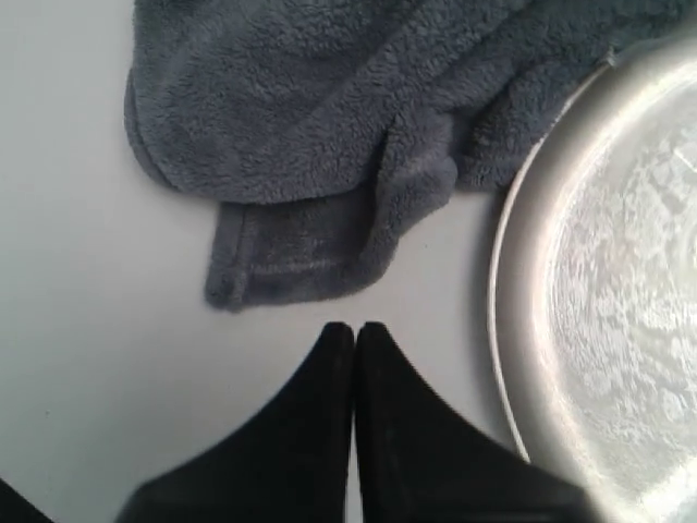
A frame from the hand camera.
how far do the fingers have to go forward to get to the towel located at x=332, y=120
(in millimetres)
106 mm from the fingertips.
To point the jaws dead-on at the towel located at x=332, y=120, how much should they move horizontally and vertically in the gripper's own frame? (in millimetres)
It's 6 mm to the left and 45 mm up in the gripper's frame.
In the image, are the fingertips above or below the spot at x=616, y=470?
The fingertips appear above the spot at x=616, y=470 in the image.
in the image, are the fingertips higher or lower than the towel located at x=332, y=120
The fingertips are lower in the image.
